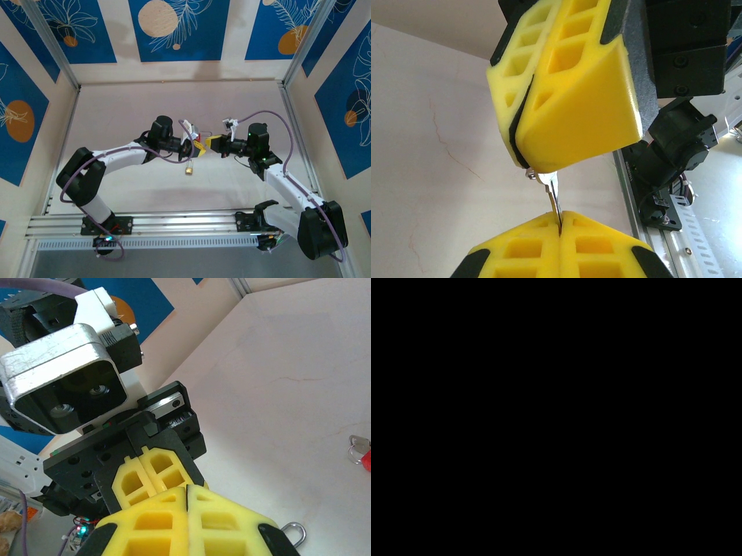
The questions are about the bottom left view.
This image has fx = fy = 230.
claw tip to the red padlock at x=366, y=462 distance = 23 centimetres
